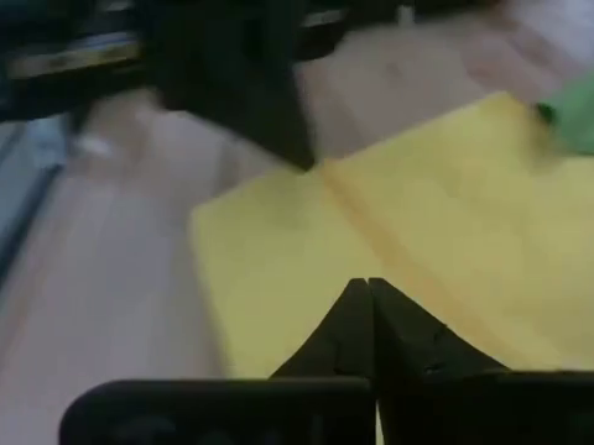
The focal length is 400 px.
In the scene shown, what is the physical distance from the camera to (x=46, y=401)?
185 millimetres

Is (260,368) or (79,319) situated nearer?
(260,368)

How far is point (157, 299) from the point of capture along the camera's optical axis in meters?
0.212

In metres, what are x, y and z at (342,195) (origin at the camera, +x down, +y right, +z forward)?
(-0.015, 0.026, 0.232)

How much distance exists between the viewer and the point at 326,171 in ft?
0.826

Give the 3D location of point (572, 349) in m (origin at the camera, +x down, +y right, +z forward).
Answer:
(0.048, 0.104, 0.144)

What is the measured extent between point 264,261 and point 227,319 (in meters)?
0.036

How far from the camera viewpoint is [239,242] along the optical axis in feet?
0.742

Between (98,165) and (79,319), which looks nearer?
(79,319)

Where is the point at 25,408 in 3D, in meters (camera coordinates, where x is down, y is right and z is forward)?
(0.083, -0.121, 0.186)

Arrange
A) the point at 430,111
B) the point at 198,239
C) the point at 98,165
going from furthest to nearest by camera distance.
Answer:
the point at 98,165, the point at 430,111, the point at 198,239

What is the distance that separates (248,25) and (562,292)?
17.2cm

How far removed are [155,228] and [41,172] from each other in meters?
0.147

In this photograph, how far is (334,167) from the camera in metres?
0.252

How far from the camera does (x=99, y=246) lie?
0.826ft

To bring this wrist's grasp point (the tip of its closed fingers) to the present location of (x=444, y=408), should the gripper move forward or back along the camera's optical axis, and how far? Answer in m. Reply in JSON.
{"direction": "back", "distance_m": 0.057}

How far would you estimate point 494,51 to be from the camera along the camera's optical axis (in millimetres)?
307

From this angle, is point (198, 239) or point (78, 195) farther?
point (78, 195)

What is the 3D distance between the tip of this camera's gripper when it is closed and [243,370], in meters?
0.088

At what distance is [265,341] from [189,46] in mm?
131

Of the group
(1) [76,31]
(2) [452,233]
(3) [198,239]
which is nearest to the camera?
(1) [76,31]

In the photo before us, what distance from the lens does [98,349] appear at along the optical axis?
0.651ft

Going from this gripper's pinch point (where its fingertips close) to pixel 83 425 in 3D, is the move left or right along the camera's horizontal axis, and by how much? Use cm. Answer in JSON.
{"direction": "left", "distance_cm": 3.7}

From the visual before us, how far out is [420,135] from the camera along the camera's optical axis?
254 millimetres

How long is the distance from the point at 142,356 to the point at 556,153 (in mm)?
240

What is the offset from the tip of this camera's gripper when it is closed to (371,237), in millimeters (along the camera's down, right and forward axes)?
(-11, 21, 97)

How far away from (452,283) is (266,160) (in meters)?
0.150
